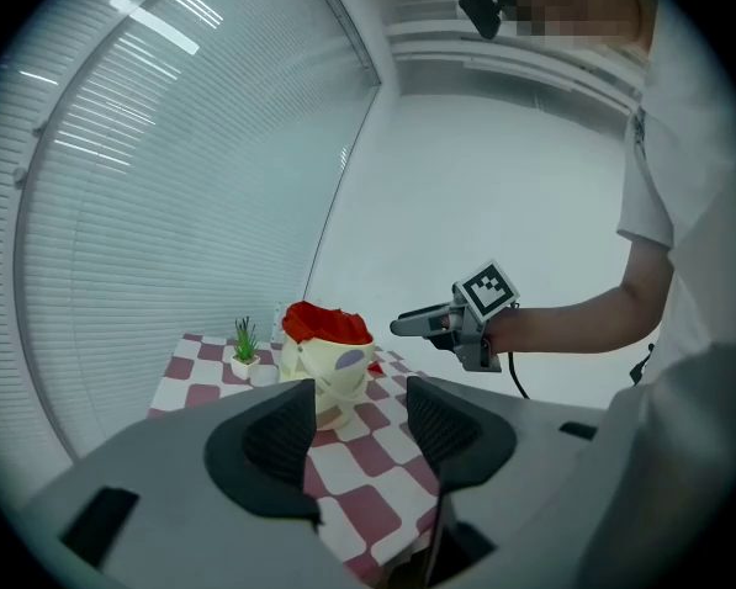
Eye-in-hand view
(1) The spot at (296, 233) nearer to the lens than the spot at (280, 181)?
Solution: Nope.
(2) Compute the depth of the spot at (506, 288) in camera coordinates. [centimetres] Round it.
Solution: Roughly 22 cm.
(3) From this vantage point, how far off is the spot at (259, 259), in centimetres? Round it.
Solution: Roughly 65 cm.
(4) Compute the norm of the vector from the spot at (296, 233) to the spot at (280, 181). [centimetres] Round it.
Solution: Roughly 23 cm.
